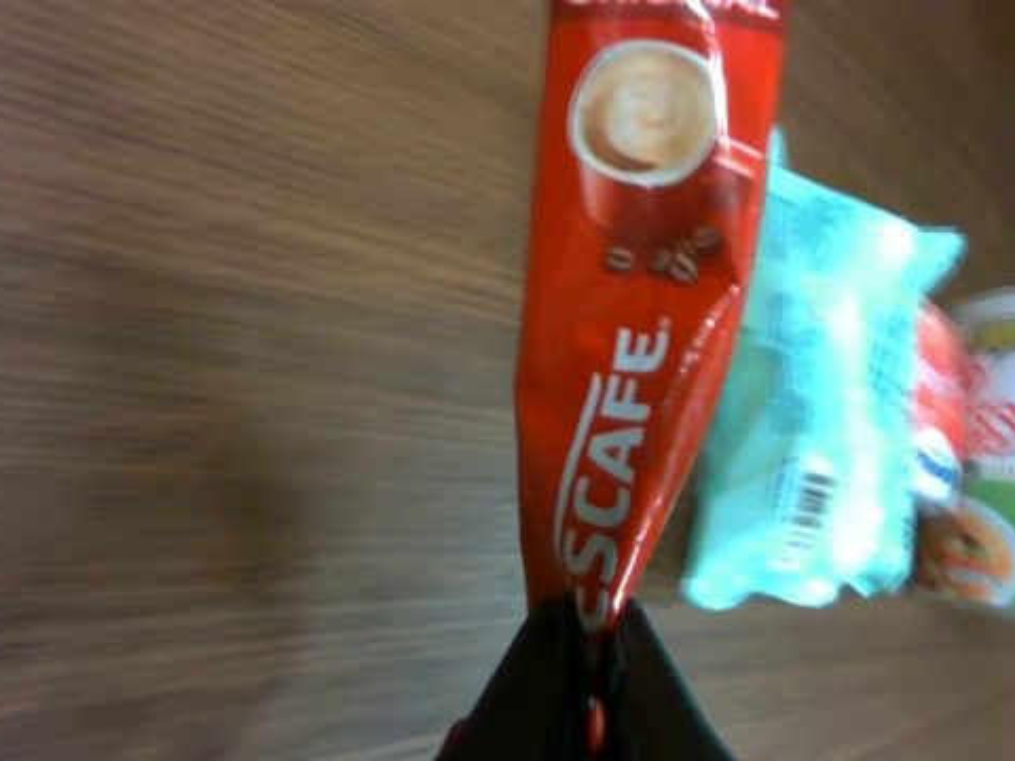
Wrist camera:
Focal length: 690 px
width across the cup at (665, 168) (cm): 1.7
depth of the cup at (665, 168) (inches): 2.8
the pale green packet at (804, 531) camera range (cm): 17.1
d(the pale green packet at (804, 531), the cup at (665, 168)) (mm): 125
